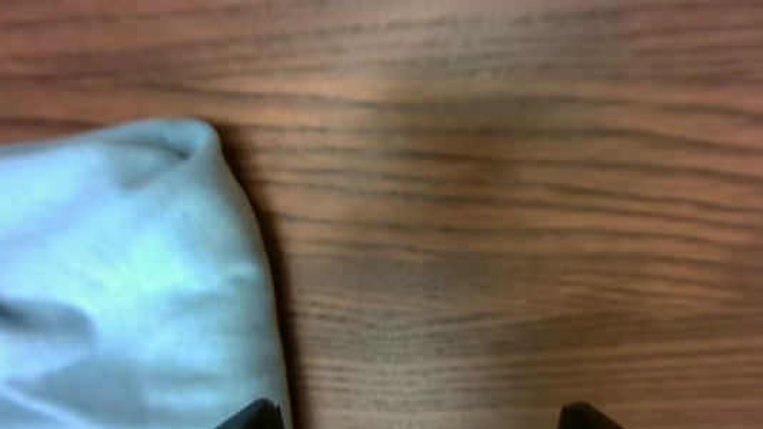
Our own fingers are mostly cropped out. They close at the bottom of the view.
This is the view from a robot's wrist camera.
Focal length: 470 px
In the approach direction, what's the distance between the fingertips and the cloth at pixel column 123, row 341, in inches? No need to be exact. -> 2 inches along the approach axis.
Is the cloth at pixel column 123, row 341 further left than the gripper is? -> yes
